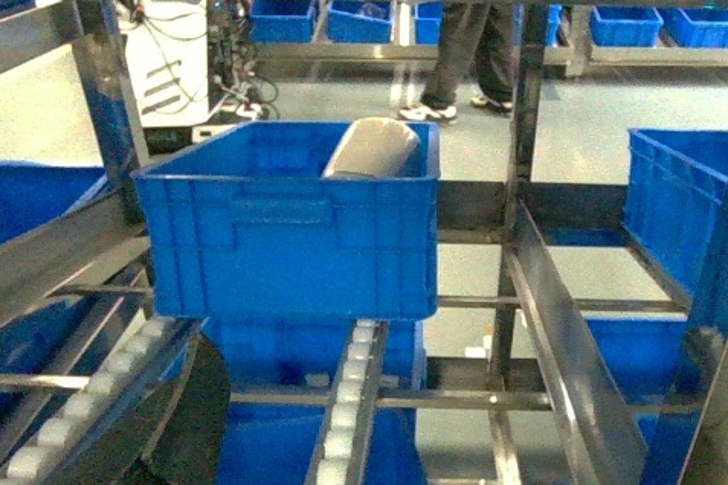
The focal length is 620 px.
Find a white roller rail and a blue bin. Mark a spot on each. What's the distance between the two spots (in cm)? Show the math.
White roller rail: at (32, 462), depth ≈ 46.4 cm
Blue bin: at (257, 237), depth ≈ 64.9 cm
Gap in the image plane ≈ 20.6 cm
Depth gap = 64.9 − 46.4 = 18.5 cm
Total distance = √(gap in the image plane² + depth gap²) = √(20.6² + 18.5²) = 27.7 cm
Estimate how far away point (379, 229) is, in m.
0.645
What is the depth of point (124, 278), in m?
1.004
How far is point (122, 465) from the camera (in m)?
0.075
